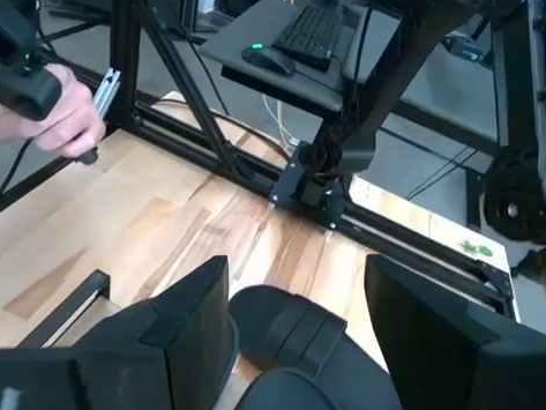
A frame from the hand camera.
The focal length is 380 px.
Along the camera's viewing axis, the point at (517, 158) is 346 mm out.
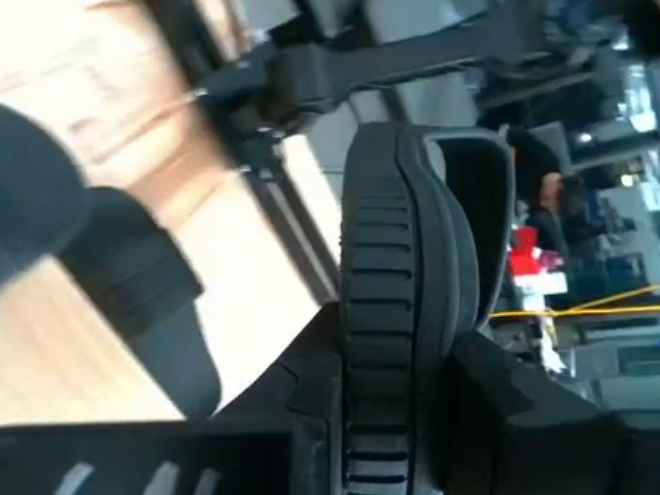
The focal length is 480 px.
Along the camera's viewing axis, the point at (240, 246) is 611 mm out.
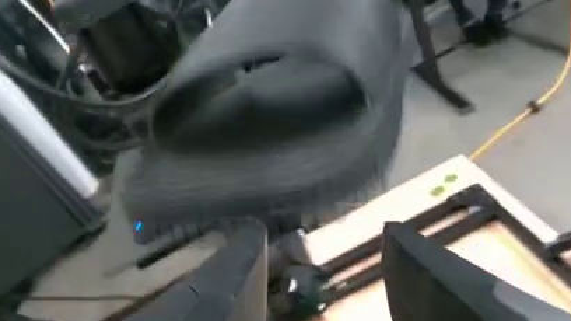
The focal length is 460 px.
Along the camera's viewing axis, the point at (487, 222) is 714 mm out.
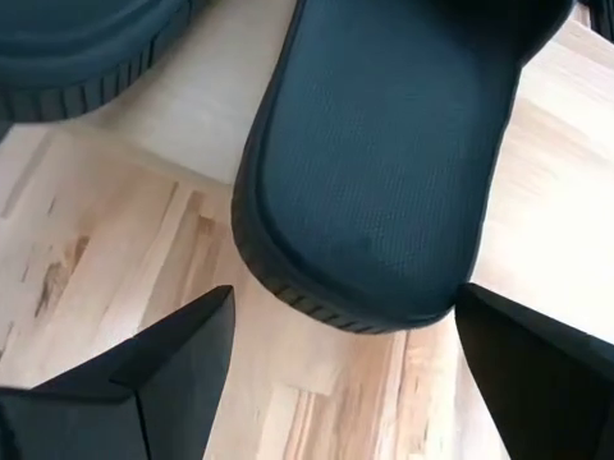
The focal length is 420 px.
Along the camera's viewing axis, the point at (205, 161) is 125 mm out.
